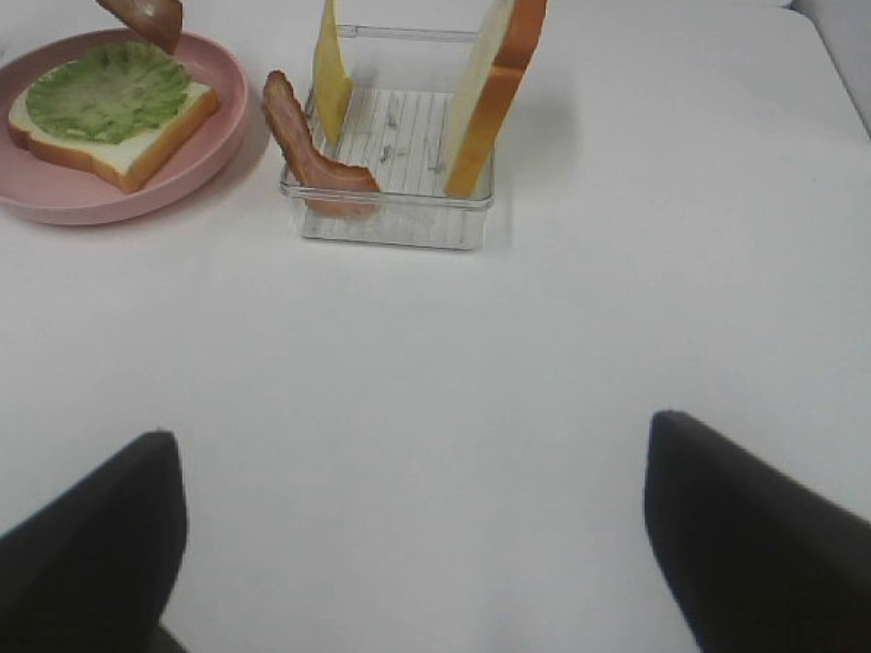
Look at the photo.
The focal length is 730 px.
- What forward distance along the tool axis separates the fingertips from the bacon strip at (318, 171)? Roughly is fine.
- 14 inches
- Can you tell me the distance from the gripper's fingers to the bread at (509, 32)? Roughly is fine.
- 14 inches
- Please report the left/right offset of the bacon strip at (318, 171) from the gripper. Roughly is fine.
- Left: 2 inches
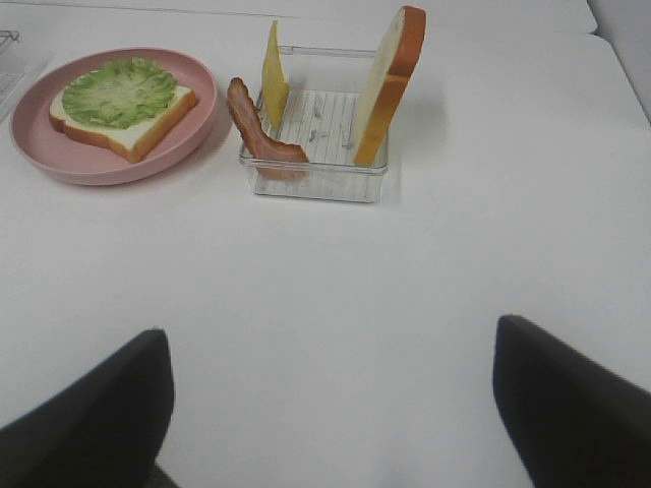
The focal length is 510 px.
- What forward distance along the tool axis separates the fingertips from the bread at (399, 51)? Roughly is fine.
- 13 inches
- Please report the left/right offset of the bread at (399, 51) from the gripper. Roughly is fine.
- Right: 3 inches
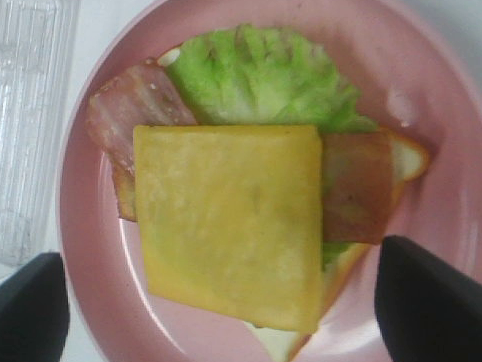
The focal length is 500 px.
- What forward distance along the tool axis separates the fingertips from the plate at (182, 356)? Roughly is fine.
- 4 inches
